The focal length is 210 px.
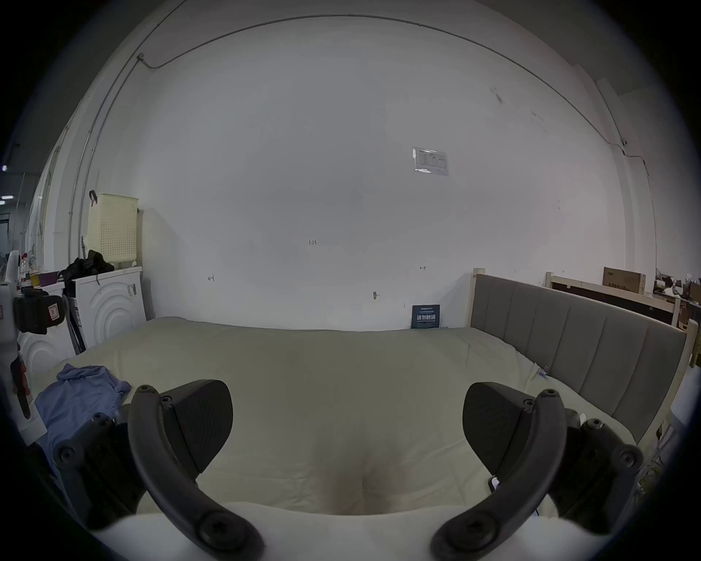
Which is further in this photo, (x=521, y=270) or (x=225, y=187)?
(x=521, y=270)

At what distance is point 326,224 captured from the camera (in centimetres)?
108.7

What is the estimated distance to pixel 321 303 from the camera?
1.15 metres

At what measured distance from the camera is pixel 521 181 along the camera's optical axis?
1.09 meters

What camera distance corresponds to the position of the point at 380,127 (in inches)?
39.89

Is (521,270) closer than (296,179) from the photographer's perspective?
No

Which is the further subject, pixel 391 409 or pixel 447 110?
pixel 447 110

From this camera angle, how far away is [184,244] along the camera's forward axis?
1.05 meters

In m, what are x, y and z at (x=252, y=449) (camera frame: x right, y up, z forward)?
(-0.215, -0.370, 0.321)

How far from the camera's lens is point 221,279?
1.10 metres

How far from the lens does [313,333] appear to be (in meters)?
1.05

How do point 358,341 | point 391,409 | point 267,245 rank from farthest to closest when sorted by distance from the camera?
point 267,245 → point 358,341 → point 391,409

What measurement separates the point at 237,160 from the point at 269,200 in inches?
14.41

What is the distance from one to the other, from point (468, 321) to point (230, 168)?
5.712 ft

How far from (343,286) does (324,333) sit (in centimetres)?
27.7

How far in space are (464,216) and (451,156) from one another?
1.289ft

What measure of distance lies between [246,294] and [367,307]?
28.13 inches

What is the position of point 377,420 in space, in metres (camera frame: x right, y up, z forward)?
(0.069, -0.354, 0.449)

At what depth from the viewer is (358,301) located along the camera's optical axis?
1.15 metres

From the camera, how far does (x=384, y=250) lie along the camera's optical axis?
112.2 cm

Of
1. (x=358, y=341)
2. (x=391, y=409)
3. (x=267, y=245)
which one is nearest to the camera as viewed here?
(x=391, y=409)

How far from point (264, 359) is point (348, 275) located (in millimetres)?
614

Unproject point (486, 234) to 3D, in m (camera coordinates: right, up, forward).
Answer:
(0.875, 0.300, 1.135)
